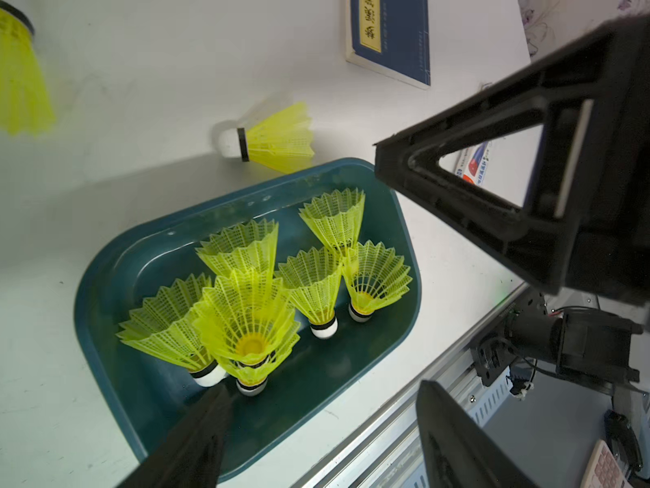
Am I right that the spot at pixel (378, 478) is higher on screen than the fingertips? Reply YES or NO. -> NO
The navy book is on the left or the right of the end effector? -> Right
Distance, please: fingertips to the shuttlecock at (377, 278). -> Roughly 162 mm
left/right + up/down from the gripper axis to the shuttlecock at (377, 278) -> Right: 45 mm; down: 54 mm
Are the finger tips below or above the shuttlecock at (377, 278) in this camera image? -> Below
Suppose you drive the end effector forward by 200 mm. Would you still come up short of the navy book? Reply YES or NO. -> YES
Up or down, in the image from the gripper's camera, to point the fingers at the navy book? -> Up
